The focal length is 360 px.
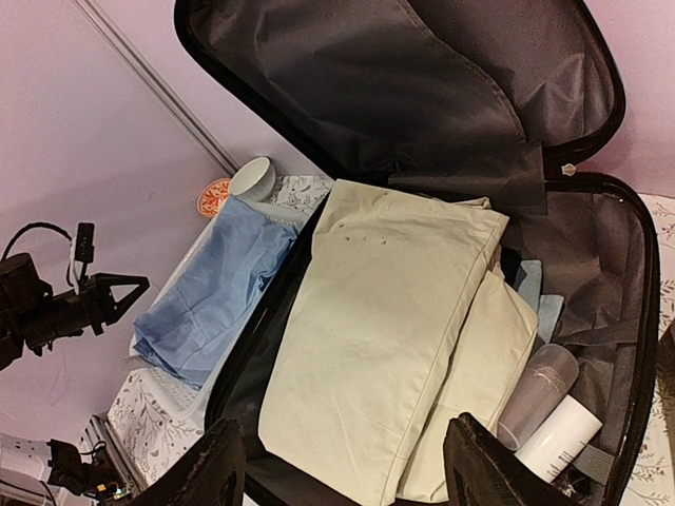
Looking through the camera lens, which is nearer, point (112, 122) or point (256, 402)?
point (256, 402)

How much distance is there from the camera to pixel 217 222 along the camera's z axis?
2.010 feet

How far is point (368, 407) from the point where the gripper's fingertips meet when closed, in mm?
202

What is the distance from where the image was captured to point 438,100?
401 millimetres

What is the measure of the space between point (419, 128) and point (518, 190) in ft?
0.55

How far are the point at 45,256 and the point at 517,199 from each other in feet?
2.79

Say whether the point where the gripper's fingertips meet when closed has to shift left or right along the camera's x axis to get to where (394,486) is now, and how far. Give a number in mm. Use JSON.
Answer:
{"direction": "right", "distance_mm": 41}

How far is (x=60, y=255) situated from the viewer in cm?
61.1

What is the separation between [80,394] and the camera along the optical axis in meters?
0.66

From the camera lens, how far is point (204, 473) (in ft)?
0.22

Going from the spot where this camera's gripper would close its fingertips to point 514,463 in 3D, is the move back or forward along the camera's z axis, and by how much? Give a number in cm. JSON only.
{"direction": "back", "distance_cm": 3.1}

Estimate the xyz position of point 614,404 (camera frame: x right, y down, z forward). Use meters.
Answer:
(0.219, 0.122, 0.210)

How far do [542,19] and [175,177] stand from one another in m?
0.81

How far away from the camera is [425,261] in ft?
1.10

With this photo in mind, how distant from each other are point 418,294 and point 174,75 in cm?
70.4

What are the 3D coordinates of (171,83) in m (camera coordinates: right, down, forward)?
(-0.385, -0.383, 0.702)

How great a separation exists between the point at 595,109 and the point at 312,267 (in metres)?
0.36

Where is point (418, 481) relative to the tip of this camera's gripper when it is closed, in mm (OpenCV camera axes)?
(59, 124, 139)

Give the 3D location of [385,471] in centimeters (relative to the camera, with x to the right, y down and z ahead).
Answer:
(3.5, 16.9, 23.9)

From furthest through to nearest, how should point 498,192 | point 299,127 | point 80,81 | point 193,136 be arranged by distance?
point 193,136 > point 80,81 > point 299,127 > point 498,192

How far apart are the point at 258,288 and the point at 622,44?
54.7 centimetres

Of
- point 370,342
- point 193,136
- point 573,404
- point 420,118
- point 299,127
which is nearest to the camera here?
point 573,404

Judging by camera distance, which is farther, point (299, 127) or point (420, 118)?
point (299, 127)

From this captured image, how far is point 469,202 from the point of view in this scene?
40.0cm

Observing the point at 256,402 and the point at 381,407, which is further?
the point at 256,402

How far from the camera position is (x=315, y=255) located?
437 millimetres

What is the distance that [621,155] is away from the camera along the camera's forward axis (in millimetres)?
349
